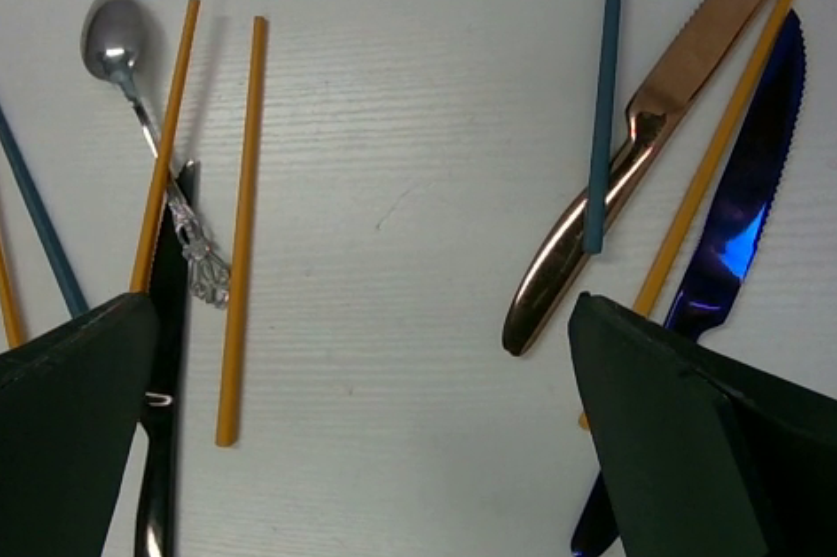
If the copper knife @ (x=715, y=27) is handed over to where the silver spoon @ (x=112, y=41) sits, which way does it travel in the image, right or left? left
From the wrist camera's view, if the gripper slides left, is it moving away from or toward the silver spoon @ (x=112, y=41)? toward
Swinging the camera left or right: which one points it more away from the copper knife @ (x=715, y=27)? left
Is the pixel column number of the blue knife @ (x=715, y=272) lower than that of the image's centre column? no
